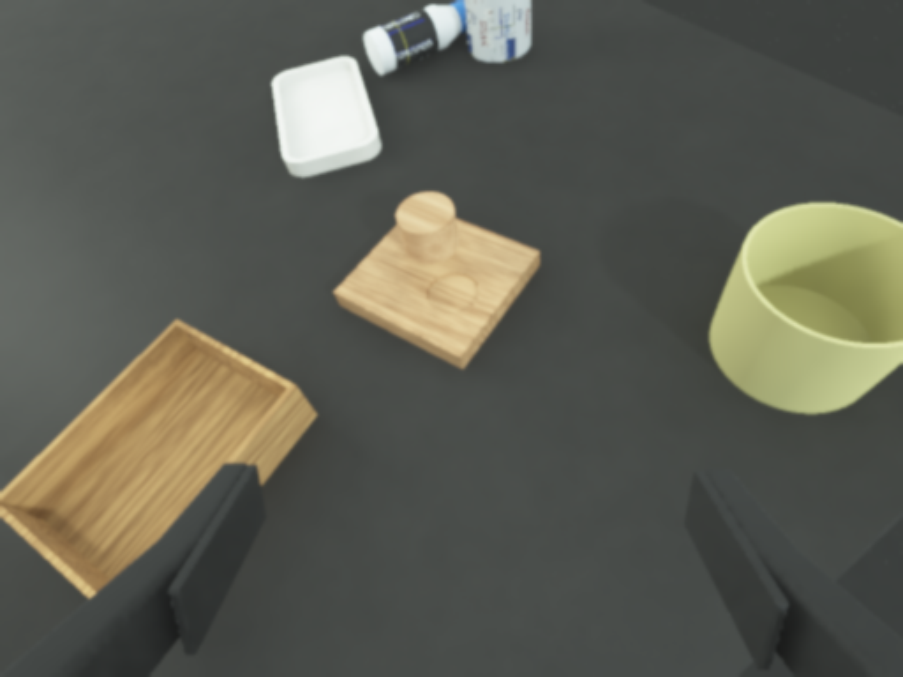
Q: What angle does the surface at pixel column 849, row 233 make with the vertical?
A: 1 degree.
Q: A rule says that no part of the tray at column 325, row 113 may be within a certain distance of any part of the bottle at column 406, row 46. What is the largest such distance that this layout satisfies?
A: 2 cm.
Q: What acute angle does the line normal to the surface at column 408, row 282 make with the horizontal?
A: 90 degrees.
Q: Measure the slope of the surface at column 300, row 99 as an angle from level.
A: 0 degrees.
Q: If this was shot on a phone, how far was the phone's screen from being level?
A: 35 degrees.
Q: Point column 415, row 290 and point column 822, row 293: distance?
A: 28 cm.
